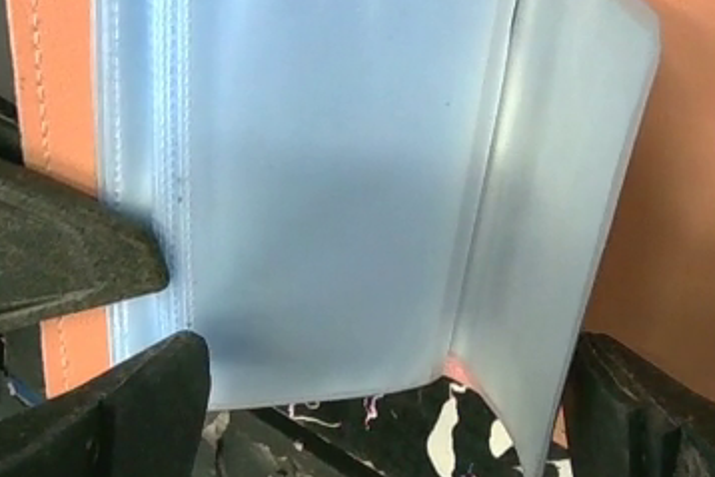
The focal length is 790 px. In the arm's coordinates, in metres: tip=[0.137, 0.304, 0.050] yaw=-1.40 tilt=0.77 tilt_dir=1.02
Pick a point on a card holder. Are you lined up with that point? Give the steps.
Card holder: at (366, 128)
Spot straight below the gripper: (422, 320)
Offset right in the image ≈ -0.004 m
Offset up in the image ≈ 0.040 m
Image right, in the arm's axes = (cos(yaw), sin(yaw)) = (cos(-1.40), sin(-1.40)) = (0.170, -0.985)
Image up, in the arm's axes = (-sin(yaw), cos(yaw)) = (0.985, 0.170)
Move = offset right · image right + offset up · image up = -0.004 · (0.170, -0.985) + 0.040 · (0.985, 0.170) = (0.039, 0.011) m
Target = tip + move = (0.137, 0.304) + (0.039, 0.011) = (0.176, 0.315) m
Distance to move = √(0.039² + 0.011²) = 0.041 m
Lined up (within 0.02 m)? 0.041 ≥ 0.02, so no
